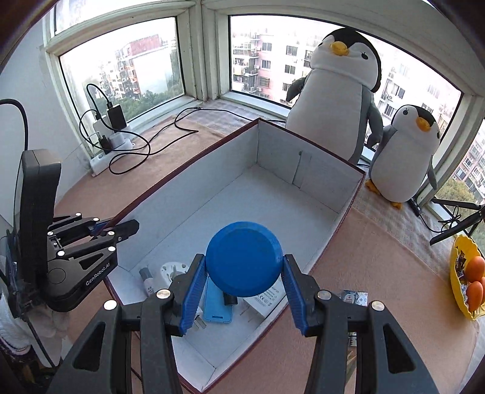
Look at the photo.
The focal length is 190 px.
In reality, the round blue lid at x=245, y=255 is 5 cm wide.
